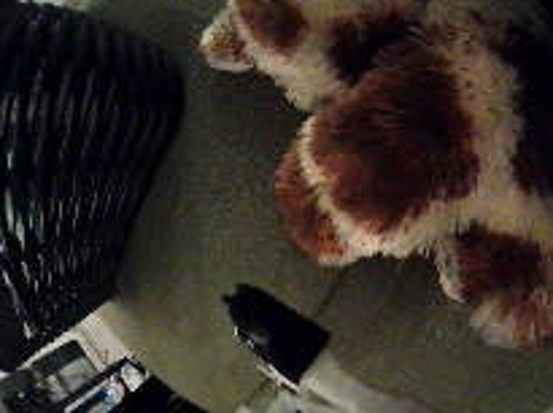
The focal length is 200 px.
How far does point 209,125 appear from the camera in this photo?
10.1cm

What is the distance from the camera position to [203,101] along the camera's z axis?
0.327ft

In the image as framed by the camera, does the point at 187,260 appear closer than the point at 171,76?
No

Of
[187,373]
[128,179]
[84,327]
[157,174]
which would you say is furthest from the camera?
[84,327]

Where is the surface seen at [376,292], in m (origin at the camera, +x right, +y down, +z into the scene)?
(0.048, 0.039, 0.086)

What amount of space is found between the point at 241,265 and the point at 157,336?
0.477 ft

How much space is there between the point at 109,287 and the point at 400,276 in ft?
0.782

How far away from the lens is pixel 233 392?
0.135 meters

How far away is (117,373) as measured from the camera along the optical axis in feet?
2.615

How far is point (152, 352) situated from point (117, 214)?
18.5 cm

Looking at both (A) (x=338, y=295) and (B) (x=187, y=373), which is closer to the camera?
(A) (x=338, y=295)

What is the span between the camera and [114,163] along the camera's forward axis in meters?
0.076

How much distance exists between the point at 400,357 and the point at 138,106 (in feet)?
0.575

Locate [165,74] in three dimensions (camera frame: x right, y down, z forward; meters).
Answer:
(-0.049, -0.065, 0.080)

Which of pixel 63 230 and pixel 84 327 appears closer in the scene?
pixel 63 230

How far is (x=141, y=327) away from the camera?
0.547 feet

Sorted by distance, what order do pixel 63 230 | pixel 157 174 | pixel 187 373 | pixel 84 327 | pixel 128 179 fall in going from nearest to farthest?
pixel 63 230
pixel 128 179
pixel 157 174
pixel 187 373
pixel 84 327

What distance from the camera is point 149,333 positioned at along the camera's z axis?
16.2 cm

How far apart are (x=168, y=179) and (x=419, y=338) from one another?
0.547 ft

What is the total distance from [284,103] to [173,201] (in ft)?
0.277

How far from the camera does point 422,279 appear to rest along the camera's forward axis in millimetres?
78

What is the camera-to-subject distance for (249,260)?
0.105 meters

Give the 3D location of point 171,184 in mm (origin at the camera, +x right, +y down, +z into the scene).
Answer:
(-64, -15, 116)
